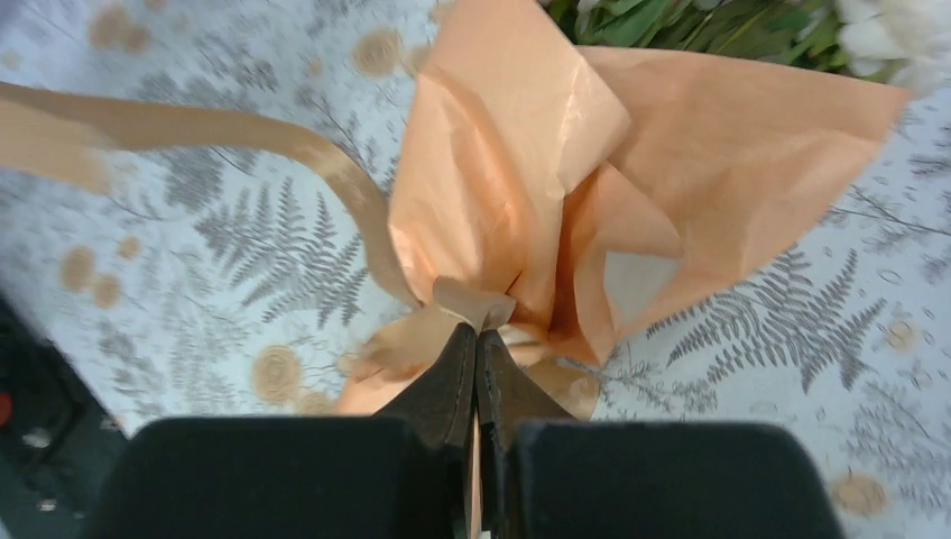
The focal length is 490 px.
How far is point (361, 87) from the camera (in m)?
0.348
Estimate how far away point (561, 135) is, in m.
0.173
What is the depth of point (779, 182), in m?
0.202
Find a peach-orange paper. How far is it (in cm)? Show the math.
Pixel: (616, 173)
Edges: (404, 143), (795, 238)
Apparent span = sqrt((795 - 404)**2 + (238 - 143)**2) = 402 px
Actual span ~ 17.7 cm
Depth = focal length * actual span / apparent span = 490 * 17.7 / 402 = 21.6 cm
